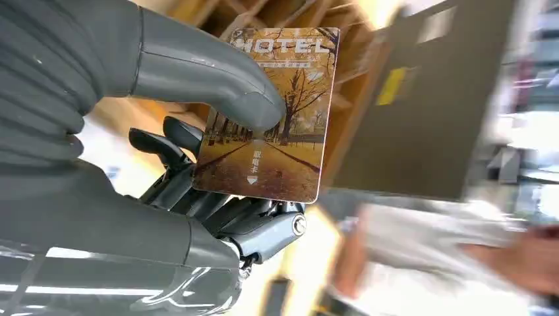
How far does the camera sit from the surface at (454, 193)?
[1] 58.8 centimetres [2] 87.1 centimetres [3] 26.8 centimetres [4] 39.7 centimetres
[3]
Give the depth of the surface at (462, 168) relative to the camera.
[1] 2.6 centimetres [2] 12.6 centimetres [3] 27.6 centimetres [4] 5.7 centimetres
[3]
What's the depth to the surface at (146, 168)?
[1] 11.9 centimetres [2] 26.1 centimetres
[2]
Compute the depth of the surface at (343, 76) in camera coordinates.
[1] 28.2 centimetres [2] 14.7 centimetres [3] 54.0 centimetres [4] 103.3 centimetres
[1]
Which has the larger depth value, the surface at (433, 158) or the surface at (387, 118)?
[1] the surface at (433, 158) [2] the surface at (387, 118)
[2]
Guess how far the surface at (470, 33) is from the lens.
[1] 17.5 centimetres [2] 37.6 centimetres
[2]
